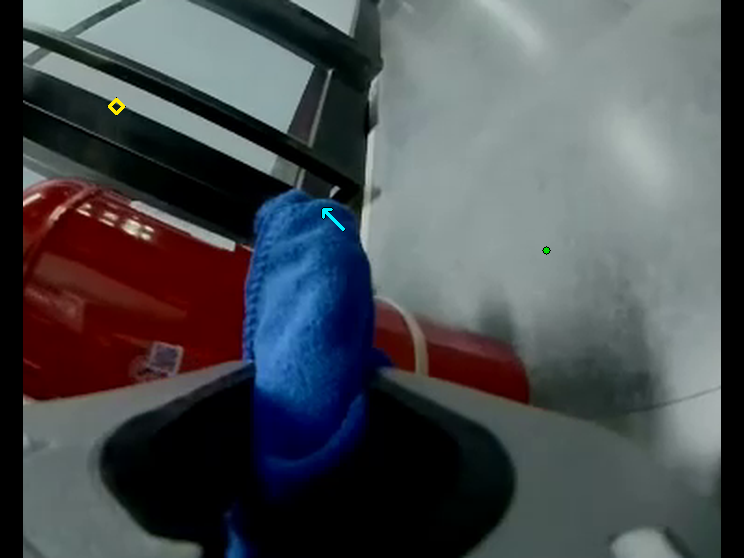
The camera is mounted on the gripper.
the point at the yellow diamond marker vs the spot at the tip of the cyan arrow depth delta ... 22.5 cm
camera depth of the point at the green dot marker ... 29.8 cm
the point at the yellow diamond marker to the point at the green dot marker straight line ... 74.6 cm
